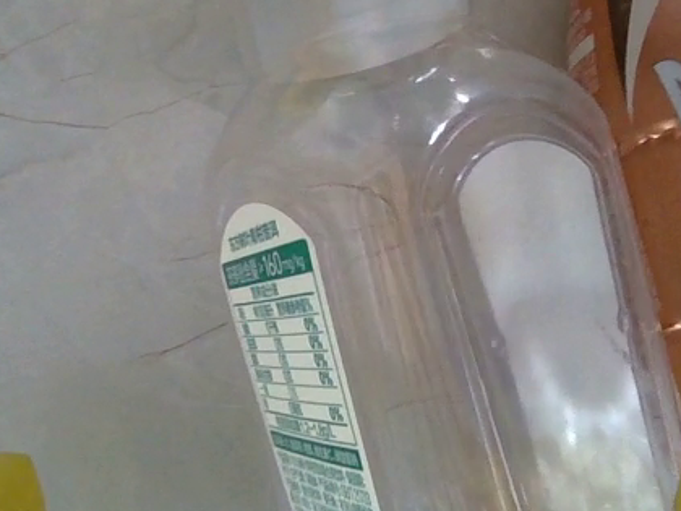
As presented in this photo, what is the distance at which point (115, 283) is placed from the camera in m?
0.133

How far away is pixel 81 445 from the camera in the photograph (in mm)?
130

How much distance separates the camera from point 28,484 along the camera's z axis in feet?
0.301

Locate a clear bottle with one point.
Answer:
[411,325]

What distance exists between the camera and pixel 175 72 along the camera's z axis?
5.37 inches

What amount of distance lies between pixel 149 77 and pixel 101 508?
9.0cm

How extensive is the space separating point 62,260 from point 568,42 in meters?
0.121

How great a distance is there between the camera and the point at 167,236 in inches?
5.28

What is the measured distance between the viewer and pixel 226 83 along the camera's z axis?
138 mm

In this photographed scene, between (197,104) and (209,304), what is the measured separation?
0.140 feet

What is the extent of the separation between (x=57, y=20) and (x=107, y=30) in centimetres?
1.0

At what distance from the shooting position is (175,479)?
0.133 metres

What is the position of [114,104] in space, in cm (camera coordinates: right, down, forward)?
(-4.8, -3.2, 13.4)

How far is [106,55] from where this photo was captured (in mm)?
135

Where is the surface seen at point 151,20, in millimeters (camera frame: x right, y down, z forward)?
(-40, -50, 136)
